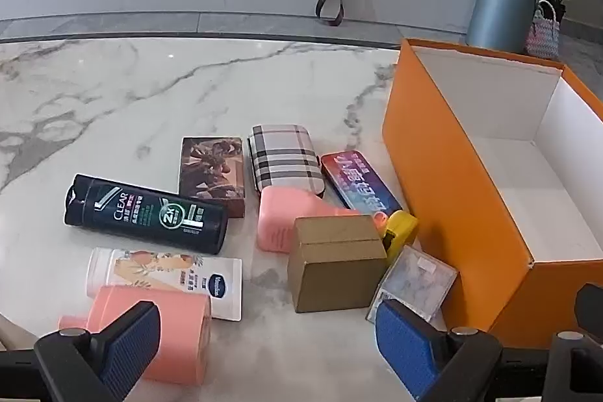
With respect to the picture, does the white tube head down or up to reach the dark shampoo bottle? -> up
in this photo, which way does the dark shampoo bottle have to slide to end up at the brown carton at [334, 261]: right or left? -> right
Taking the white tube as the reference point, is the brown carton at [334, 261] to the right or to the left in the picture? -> right
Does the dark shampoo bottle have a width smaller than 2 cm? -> no
